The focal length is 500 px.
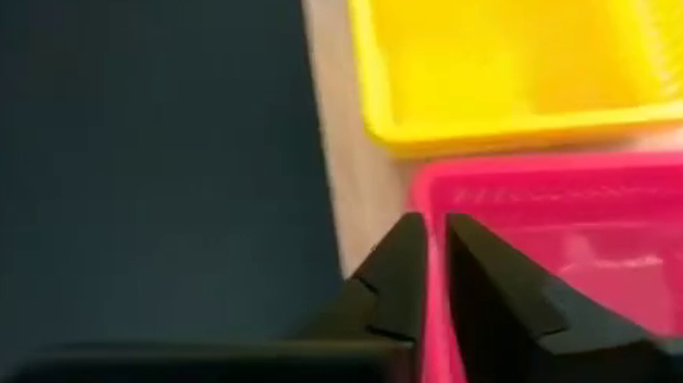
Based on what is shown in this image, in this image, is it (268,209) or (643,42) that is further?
(268,209)

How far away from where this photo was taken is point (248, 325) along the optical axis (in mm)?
339

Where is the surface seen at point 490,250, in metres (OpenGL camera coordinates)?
(0.025, -0.010, -0.084)

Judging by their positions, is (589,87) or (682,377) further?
(589,87)

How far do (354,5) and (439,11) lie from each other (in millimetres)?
82

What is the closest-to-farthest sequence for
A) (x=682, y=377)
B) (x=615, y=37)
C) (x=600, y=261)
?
(x=682, y=377), (x=600, y=261), (x=615, y=37)

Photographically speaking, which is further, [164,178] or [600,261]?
[164,178]

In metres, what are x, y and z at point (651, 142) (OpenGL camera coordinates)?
(0.127, 0.020, -0.194)

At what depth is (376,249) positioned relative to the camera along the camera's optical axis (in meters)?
0.088

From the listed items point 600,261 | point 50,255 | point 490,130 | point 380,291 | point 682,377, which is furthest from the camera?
point 50,255

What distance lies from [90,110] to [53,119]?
0.97 inches

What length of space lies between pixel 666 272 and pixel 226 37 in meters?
0.331

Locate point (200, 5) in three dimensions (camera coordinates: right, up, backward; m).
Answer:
(-0.109, 0.145, -0.398)

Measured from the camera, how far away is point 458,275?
0.292 feet

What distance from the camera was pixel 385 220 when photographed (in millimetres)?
208

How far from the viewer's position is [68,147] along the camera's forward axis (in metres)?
0.367

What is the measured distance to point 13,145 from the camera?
0.366 m

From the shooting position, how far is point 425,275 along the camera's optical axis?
77mm

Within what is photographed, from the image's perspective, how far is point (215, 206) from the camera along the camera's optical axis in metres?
0.358

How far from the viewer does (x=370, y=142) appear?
0.711 ft

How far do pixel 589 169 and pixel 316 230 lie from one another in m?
0.222

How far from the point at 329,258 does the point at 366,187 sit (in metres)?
0.148
